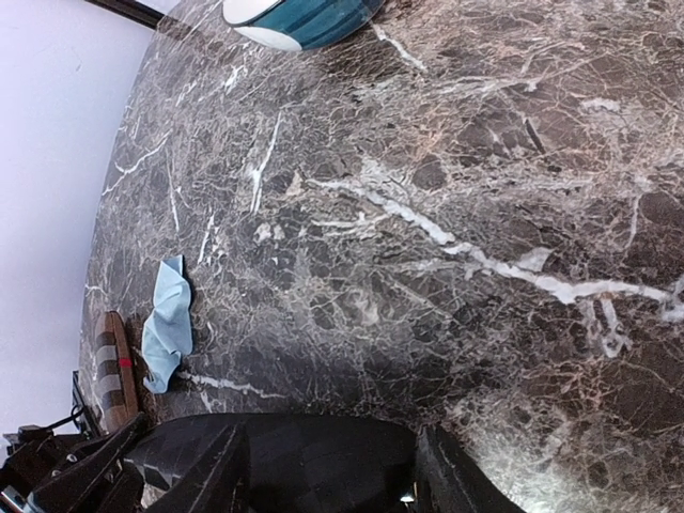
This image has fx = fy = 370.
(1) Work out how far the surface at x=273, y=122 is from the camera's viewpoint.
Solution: The surface at x=273, y=122 sits about 23.4 cm away.
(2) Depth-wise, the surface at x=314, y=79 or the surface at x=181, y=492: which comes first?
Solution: Going with the surface at x=181, y=492.
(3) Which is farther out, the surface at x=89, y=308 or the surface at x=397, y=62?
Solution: Probably the surface at x=89, y=308.
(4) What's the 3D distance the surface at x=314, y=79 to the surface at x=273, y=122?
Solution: I'd say 4.1 cm.
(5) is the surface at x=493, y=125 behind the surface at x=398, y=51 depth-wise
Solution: nope
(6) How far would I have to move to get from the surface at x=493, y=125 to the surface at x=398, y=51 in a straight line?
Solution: It's about 7.4 cm.
